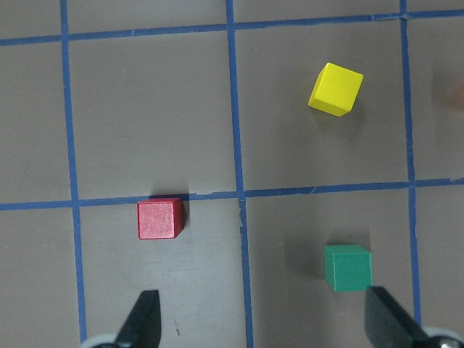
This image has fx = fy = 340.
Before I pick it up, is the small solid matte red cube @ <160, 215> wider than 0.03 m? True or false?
True.
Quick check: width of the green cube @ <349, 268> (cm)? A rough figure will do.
Best guess: 6 cm.
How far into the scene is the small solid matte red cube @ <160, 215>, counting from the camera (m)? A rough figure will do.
Close to 0.43 m.
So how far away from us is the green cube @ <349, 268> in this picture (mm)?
429 mm, roughly.
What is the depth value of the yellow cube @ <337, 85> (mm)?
The depth is 427 mm.
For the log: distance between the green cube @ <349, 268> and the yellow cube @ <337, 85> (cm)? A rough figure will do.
Around 23 cm, point to point.
